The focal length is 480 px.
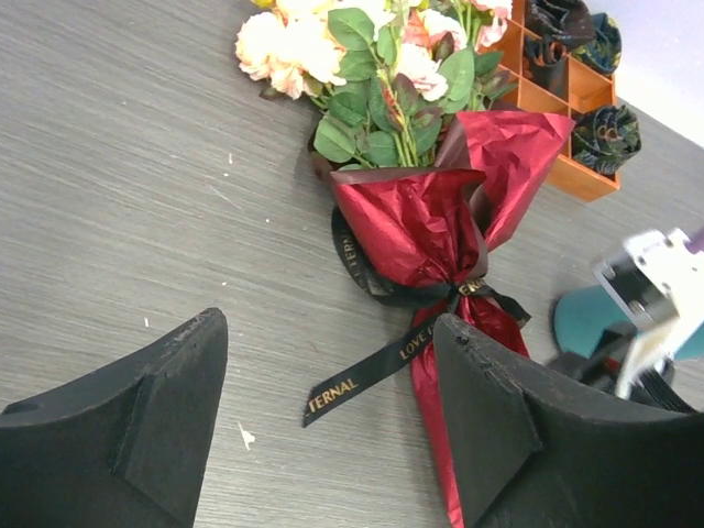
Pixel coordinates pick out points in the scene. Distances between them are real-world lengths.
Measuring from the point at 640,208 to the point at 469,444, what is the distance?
72.6 cm

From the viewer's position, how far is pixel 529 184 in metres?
0.443

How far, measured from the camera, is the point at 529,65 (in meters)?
0.596

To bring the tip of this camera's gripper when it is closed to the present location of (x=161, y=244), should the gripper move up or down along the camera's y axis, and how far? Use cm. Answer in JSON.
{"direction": "up", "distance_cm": 3.5}

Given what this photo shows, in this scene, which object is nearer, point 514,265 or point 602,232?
point 514,265

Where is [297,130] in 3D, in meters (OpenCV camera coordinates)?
(-0.055, -0.134, 0.477)

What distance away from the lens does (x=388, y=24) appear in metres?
0.423

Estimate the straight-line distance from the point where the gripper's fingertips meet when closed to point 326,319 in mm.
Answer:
288

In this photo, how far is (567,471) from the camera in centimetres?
6.4

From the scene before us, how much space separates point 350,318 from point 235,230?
13.2cm

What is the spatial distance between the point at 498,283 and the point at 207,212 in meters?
0.326

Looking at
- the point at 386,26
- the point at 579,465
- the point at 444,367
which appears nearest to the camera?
the point at 579,465

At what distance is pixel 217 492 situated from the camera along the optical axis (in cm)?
35.5

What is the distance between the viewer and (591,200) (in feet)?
2.138

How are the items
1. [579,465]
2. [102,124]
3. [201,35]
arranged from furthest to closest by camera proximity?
[201,35] > [102,124] > [579,465]

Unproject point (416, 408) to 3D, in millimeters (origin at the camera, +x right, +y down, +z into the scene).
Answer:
(61, 137, 451)

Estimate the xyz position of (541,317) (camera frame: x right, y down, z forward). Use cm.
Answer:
(21.9, 6.2, 55.7)

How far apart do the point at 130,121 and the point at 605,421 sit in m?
0.432

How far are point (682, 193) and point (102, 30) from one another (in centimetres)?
83.6

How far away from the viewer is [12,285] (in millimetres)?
332

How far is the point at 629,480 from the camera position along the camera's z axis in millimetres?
54

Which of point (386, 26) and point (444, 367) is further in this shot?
point (386, 26)

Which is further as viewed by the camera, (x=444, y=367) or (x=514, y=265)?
(x=514, y=265)

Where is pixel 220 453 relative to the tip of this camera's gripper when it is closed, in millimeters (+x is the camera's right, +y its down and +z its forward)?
(-95, 129, 215)

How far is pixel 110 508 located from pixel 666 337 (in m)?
0.244

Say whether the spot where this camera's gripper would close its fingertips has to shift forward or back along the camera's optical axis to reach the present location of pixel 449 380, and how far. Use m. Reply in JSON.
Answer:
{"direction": "back", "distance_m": 0.021}

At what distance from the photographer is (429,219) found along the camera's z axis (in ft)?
1.438
